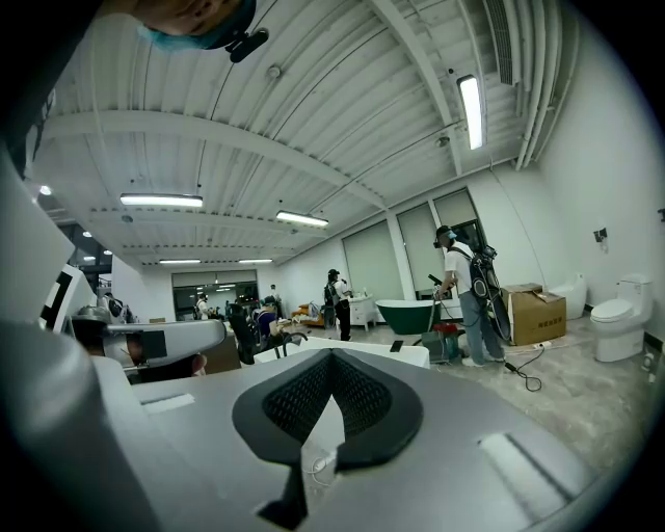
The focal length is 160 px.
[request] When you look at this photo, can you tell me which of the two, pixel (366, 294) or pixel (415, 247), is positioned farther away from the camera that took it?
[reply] Probably pixel (366, 294).
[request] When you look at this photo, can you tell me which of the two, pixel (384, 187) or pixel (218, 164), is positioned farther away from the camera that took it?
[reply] Probably pixel (384, 187).
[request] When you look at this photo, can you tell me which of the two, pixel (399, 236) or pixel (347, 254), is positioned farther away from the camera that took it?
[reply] Probably pixel (347, 254).
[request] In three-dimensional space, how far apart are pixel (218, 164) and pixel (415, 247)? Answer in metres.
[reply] Best guess: 3.70 metres.
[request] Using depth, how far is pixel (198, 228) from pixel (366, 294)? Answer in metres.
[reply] Estimated: 4.05 metres.
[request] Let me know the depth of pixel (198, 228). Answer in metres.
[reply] It's 2.64 metres away.
